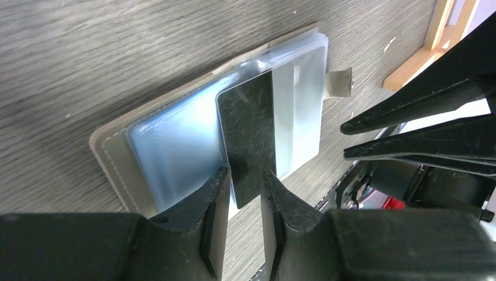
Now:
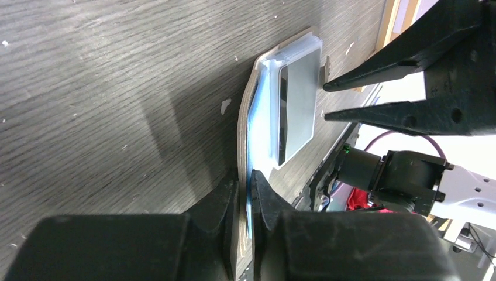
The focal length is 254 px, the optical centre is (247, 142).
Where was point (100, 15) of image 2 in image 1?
[94, 17]
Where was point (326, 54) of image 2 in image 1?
[359, 51]
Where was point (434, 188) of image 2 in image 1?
[483, 207]
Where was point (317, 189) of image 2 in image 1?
[344, 195]
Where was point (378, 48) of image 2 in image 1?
[427, 46]
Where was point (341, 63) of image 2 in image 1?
[378, 61]
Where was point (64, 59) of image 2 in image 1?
[57, 61]
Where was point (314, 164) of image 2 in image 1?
[342, 168]
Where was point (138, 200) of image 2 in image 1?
[139, 197]
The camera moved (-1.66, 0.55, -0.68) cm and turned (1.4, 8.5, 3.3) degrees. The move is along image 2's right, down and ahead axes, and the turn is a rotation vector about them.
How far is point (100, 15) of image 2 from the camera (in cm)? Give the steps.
Match in image 1: (94, 17)
Lens distortion: small
With the camera's turn undone = (94, 17) rotated by (-1.4, -8.5, -3.3) degrees = (32, 22)
Disparity in x = 32 - 100 = -68 px
Pixels from centre = 32 - 247 = -215 px
Depth = (focal length · move right - pixels from centre · move ahead) / disparity = (254 · (-1.66) - (-215) · (-0.68)) / (-68) = (-421.64 - 146.2) / (-68) = -567.84 / (-68) = 8.4 cm
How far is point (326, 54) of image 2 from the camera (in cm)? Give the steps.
Match in image 1: (359, 51)
Lens distortion: small
With the camera's turn undone = (359, 51) rotated by (-1.4, -8.5, -3.3) degrees = (311, 57)
Disparity in x = 311 - 326 = -15 px
Pixels from centre = 311 - 247 = 64 px
Depth = (focal length · move right - pixels from centre · move ahead) / disparity = (254 · (-1.66) - 64 · (-0.68)) / (-15) = (-421.64 - (-43.52)) / (-15) = -378.12 / (-15) = 25.2 cm
